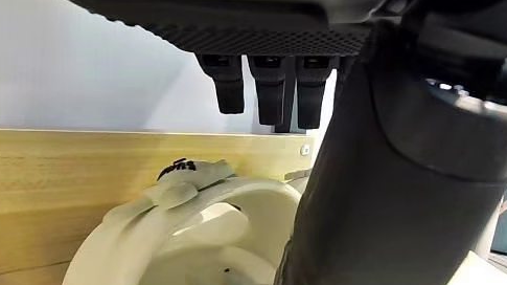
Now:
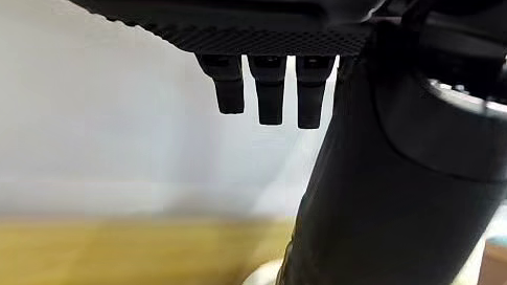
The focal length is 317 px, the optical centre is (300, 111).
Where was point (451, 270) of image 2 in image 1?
on the gripper
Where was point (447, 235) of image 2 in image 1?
on the gripper
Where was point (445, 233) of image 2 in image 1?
on the gripper
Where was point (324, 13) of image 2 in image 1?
on the gripper
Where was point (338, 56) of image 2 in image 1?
on the gripper
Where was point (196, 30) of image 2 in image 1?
on the gripper
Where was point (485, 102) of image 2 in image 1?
on the gripper
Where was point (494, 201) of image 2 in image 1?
on the gripper
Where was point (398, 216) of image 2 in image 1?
on the gripper
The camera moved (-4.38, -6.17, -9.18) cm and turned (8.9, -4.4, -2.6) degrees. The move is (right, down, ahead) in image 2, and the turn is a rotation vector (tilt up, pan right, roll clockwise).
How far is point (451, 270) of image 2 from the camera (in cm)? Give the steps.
Match in image 1: it moves with the camera, so can't triangulate
Depth ~ 7.0 cm
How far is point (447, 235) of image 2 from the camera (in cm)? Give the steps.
Match in image 1: it moves with the camera, so can't triangulate
Depth ~ 6.4 cm
